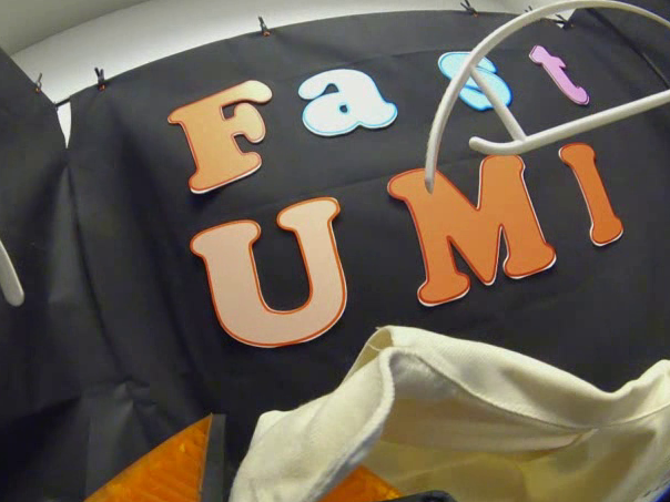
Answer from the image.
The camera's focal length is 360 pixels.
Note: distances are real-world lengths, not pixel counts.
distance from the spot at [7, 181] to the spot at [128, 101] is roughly 49 centimeters
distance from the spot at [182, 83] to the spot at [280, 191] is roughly 50 centimeters
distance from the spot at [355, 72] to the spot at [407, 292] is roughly 64 centimeters
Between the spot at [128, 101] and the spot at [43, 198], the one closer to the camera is the spot at [43, 198].
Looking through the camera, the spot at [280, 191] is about 78 centimeters away.
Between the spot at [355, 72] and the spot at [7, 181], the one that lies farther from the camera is the spot at [355, 72].
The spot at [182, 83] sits 85 centimeters from the camera.
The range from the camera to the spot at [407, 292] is 73 centimeters.
